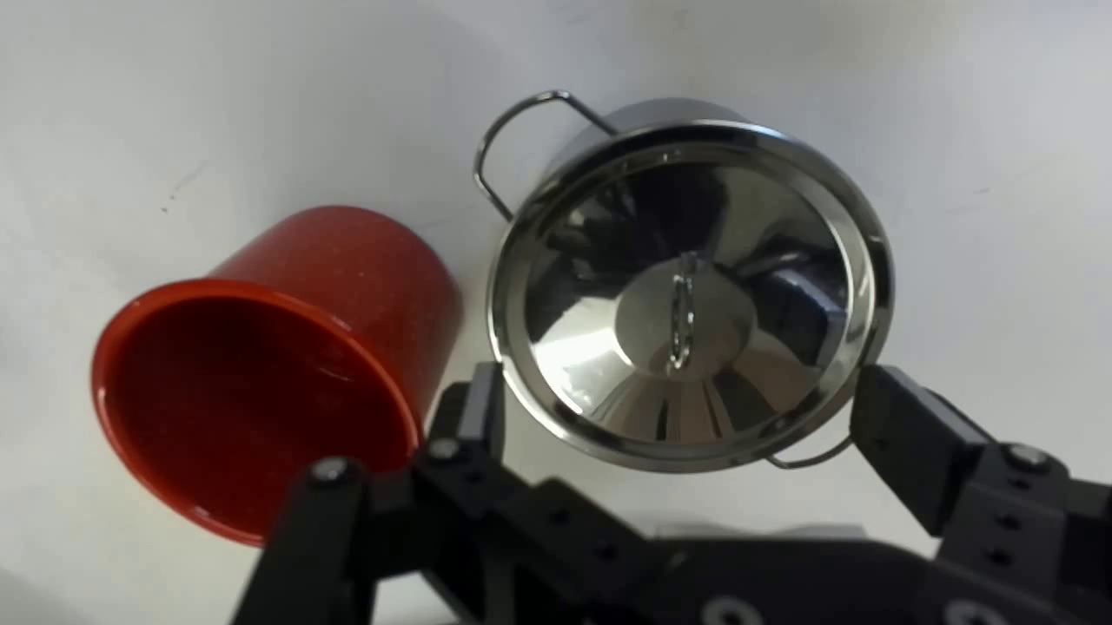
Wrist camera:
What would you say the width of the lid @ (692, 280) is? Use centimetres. It's about 9.9 centimetres across.
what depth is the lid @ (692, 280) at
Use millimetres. About 159 millimetres from the camera.
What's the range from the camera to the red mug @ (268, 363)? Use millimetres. 244 millimetres.
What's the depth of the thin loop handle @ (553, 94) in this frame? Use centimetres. It's about 20.5 centimetres away.
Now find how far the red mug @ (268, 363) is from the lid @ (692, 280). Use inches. About 6.7 inches.
